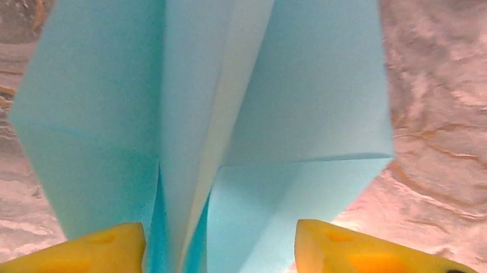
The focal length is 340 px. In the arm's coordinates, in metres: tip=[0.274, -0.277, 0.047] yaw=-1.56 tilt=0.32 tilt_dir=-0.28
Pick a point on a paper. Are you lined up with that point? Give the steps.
Paper: pixel (202, 101)
Where the gripper would land: (212, 206)
Error right in the picture: about -0.003 m
Error up in the picture: about 0.035 m
Picture right, in the arm's axes = (cos(yaw), sin(yaw)) = (cos(-1.56), sin(-1.56)) = (0.011, -1.000)
Picture up, in the arm's axes = (-sin(yaw), cos(yaw)) = (1.000, 0.011)
Move = error right * picture right + error up * picture up = -0.003 * (0.011, -1.000) + 0.035 * (1.000, 0.011) = (0.035, 0.003) m
Target = tip + move = (0.274, -0.277) + (0.035, 0.003) = (0.309, -0.274) m
Length of the move = sqrt(0.035^2 + 0.003^2) = 0.035 m
Lined up (within 0.02 m)? 0.035 >= 0.02, so no
